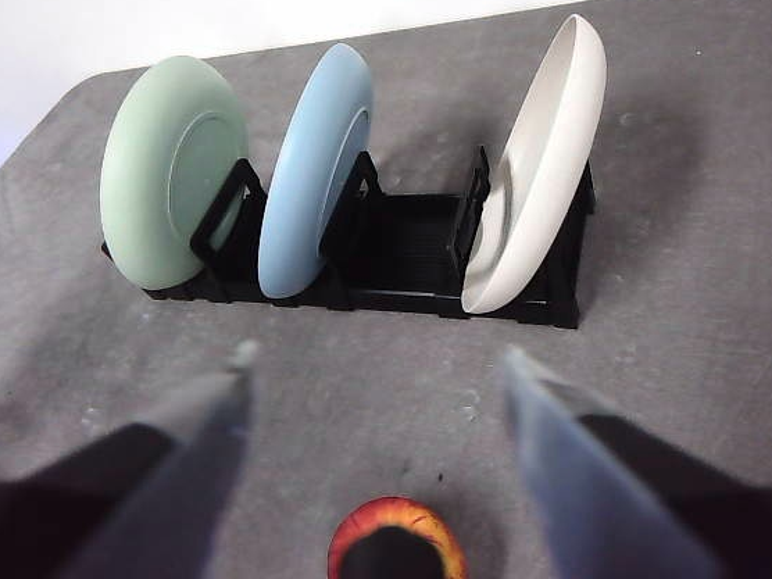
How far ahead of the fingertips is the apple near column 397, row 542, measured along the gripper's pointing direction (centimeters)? About 13.1 cm
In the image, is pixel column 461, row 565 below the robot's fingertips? Yes
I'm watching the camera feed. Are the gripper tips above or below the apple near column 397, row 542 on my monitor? Above
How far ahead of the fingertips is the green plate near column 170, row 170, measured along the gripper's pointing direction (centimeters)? About 36.1 cm
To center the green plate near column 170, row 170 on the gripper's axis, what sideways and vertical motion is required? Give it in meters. 0.164 m to the left, 0.050 m down
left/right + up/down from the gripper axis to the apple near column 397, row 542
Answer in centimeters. 0.9 cm to the right, 18.8 cm down
